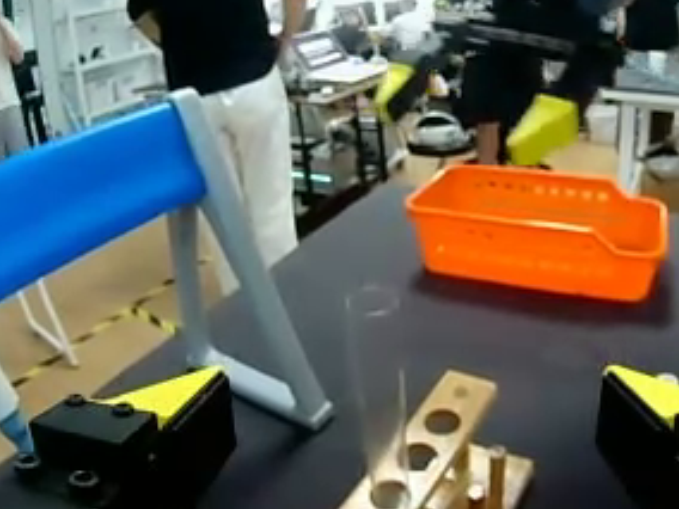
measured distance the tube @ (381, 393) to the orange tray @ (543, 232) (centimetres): 35
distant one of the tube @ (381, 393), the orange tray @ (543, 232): orange tray
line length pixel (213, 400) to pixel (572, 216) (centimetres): 59
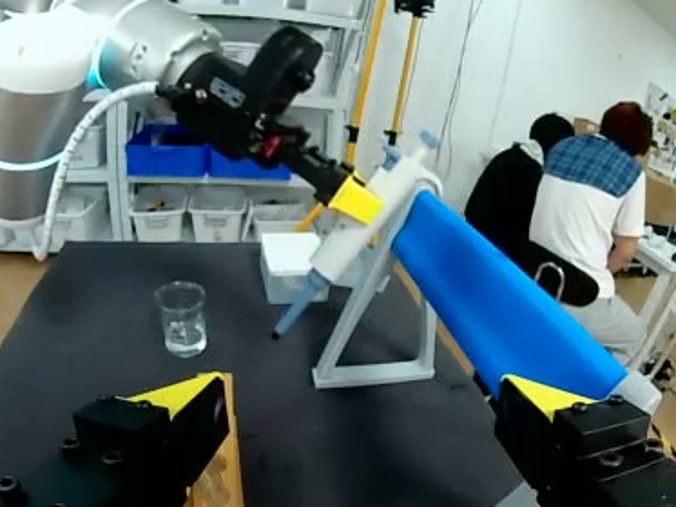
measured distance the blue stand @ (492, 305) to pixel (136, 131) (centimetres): 221
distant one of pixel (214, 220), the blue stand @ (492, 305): pixel (214, 220)
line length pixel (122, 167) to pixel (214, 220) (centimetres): 58
